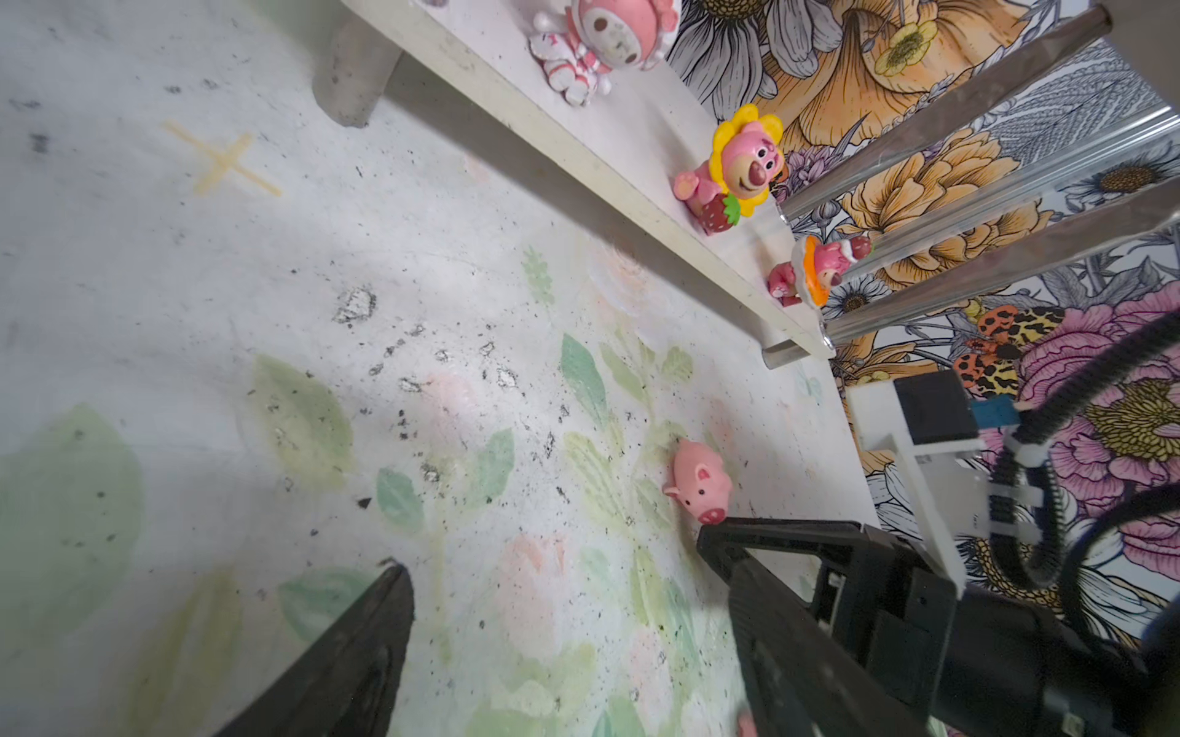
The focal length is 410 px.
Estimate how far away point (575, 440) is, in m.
0.215
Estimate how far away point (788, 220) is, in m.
0.508
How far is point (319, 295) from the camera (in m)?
0.149
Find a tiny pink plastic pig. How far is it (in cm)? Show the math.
Pixel: (702, 487)
Edge pixels: (691, 513), (712, 450)
Span in pixels = √((712 - 691)² + (513 - 450)²) = 66 px
True span ≈ 3.9 cm
Distance from the camera = focal length × true span / span in pixels = 410 × 3.9 / 66 = 24.2 cm
